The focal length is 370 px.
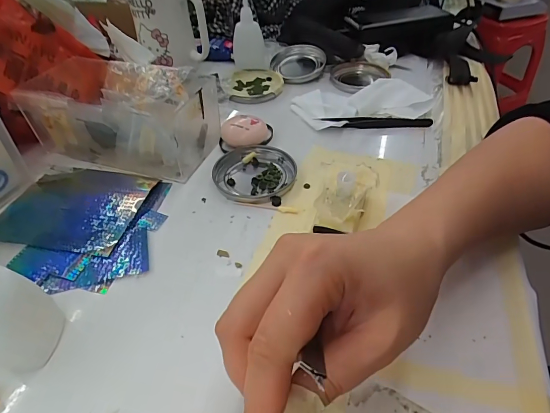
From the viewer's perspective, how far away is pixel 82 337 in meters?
0.247

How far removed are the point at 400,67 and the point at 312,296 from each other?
487 mm

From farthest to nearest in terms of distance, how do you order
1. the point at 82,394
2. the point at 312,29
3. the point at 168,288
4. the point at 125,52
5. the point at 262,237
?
the point at 312,29
the point at 125,52
the point at 262,237
the point at 168,288
the point at 82,394

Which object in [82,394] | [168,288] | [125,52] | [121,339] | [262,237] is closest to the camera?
[82,394]

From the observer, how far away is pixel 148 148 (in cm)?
34.4

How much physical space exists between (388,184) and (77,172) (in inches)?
12.15

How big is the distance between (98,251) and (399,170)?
11.04 inches

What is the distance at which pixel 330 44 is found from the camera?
50.2 cm

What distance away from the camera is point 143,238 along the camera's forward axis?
306 millimetres

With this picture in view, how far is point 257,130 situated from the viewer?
390mm

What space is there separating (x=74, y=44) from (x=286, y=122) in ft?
0.820

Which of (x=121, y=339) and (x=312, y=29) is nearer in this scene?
(x=121, y=339)

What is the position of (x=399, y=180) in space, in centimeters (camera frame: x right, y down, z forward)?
(11.7, -2.4, 35.0)

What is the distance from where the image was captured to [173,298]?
0.263 metres

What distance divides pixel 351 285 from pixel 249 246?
0.154 m

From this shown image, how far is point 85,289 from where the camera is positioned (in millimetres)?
273

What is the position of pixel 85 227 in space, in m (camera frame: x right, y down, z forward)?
(-0.161, 0.018, 0.314)

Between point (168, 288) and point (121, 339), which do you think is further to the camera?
point (168, 288)

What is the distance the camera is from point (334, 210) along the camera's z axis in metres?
0.276

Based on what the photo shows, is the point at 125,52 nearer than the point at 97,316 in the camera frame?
No

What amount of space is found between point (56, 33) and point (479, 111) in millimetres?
468

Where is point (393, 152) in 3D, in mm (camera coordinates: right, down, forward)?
(125, -57, 393)

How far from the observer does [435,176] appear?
35.9 centimetres
